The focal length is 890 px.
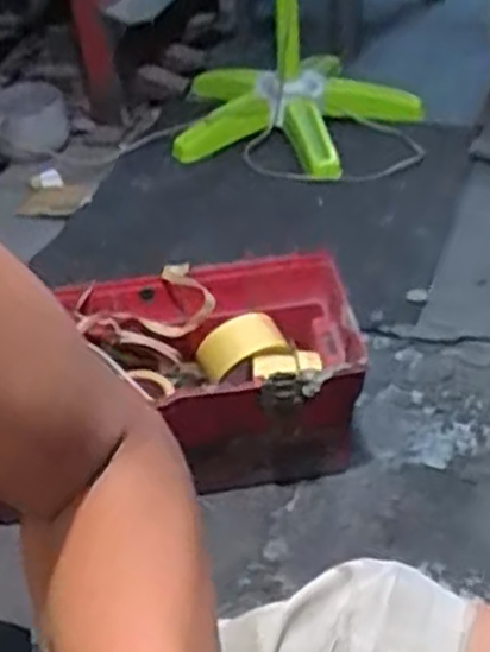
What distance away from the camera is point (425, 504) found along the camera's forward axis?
0.964m

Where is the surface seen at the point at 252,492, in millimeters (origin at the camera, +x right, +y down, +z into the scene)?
(9, 187, 993)

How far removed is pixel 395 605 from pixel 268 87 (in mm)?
1664

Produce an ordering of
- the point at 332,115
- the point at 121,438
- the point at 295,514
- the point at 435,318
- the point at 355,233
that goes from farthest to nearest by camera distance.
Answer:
the point at 332,115 → the point at 355,233 → the point at 435,318 → the point at 295,514 → the point at 121,438

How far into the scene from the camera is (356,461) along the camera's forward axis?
0.999 meters

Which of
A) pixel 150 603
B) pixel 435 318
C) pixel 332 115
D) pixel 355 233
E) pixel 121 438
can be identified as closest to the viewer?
pixel 150 603

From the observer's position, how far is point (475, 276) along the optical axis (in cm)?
129.2

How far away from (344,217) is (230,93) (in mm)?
492

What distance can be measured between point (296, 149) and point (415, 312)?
587mm

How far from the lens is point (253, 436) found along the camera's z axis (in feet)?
3.072

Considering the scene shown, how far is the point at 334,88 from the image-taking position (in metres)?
1.857

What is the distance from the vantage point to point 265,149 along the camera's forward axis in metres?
1.768

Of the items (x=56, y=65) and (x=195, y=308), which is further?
(x=56, y=65)

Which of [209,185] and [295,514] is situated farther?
[209,185]

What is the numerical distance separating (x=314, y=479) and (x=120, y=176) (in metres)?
0.809

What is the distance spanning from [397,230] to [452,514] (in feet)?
2.072

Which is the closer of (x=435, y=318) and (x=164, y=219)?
(x=435, y=318)

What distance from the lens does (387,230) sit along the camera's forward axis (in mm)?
1452

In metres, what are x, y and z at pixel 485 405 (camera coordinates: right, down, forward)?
(0.287, 0.095, 1.062)

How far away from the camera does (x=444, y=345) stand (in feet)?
3.881

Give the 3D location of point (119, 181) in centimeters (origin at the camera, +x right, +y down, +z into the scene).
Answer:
(-22.5, -25.9, 159.7)

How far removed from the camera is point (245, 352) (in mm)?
1030

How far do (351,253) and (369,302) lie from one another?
0.144 metres
